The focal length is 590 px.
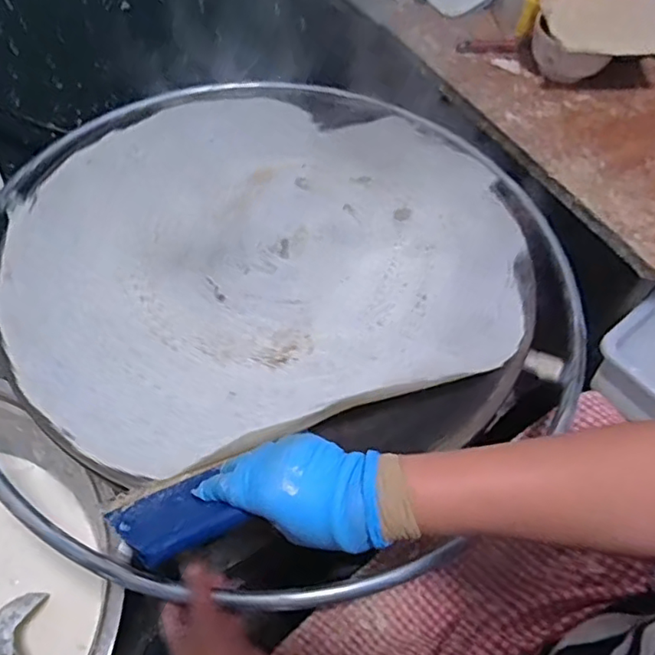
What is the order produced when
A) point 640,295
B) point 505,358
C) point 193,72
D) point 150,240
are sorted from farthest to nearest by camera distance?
point 193,72
point 640,295
point 150,240
point 505,358

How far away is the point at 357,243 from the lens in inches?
26.85

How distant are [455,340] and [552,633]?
0.28m

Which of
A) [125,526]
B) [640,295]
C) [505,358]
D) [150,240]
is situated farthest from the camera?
[640,295]

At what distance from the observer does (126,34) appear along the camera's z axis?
39.63 inches

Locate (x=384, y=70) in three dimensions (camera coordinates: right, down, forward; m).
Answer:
(0.080, -0.389, 0.968)

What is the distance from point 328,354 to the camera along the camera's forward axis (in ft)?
1.94

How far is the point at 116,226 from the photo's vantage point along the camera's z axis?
26.17 inches

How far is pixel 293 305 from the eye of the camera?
62.1cm

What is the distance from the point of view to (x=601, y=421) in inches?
27.35

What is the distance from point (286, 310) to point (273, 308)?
14 mm

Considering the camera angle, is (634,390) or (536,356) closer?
(536,356)

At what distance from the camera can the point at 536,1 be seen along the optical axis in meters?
0.90

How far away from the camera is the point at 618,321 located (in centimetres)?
84.9

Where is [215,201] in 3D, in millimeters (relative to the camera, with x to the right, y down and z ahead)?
(-135, -145, 698)

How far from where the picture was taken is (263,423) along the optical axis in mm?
539

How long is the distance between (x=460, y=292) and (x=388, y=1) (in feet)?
2.11

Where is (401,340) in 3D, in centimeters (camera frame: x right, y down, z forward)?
(7.1, 1.6, 60.8)

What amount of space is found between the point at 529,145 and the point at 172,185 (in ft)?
1.52

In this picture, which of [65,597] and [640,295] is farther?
[640,295]

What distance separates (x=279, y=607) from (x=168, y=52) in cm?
96.3

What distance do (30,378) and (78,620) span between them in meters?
0.37
